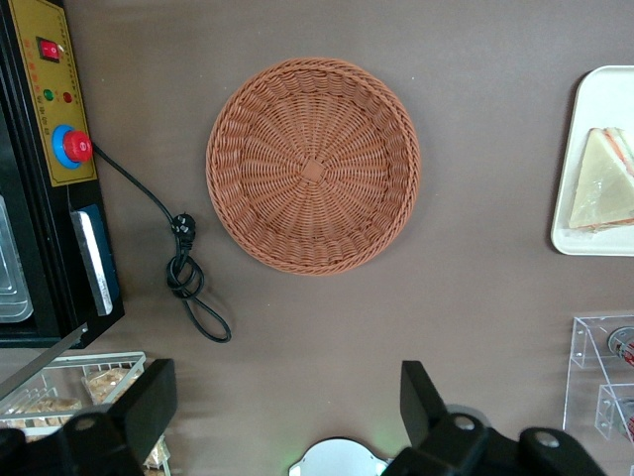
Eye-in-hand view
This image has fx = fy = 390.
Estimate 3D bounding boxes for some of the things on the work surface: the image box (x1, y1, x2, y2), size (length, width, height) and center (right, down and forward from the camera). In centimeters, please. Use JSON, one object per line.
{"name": "round wicker basket", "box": [206, 58, 421, 275], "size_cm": [28.3, 28.0, 5.9], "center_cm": [-0.5, -9.4, 54.8]}

